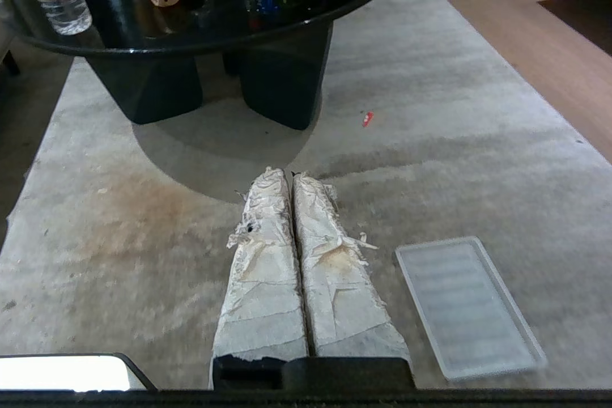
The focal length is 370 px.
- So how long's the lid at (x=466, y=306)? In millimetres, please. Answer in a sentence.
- In real life, the lid at (x=466, y=306) is about 274 millimetres long.
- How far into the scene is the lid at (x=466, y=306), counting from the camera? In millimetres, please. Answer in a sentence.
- The lid at (x=466, y=306) lies at roughly 708 millimetres from the camera.
